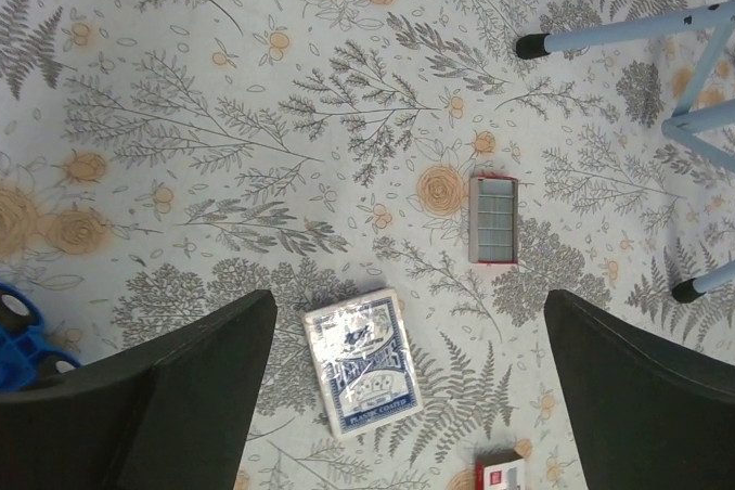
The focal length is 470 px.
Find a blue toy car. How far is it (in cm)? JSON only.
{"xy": [7, 357], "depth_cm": 24.1}
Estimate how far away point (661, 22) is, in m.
0.31
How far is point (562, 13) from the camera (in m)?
0.41
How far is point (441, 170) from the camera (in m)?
0.36
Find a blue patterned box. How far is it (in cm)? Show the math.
Location: (355, 330)
Edge pixels: (348, 300), (379, 425)
Apparent span = √((379 - 348)² + (425 - 300)²) = 129 px
Actual span ≈ 8.9 cm
Depth = focal length · actual span / apparent span = 470 · 8.9 / 129 = 32.4 cm
